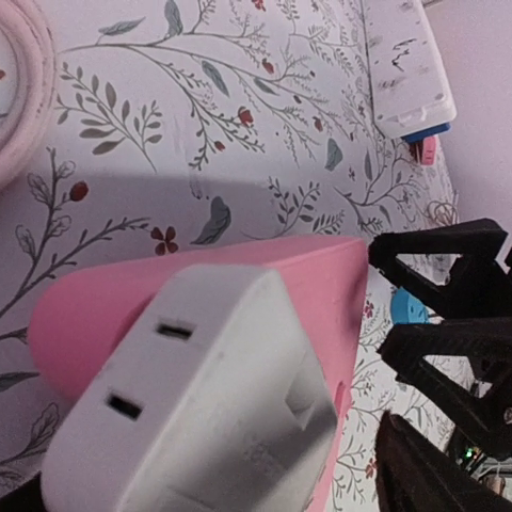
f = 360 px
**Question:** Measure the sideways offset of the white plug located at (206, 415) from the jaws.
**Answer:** left 0.007 m

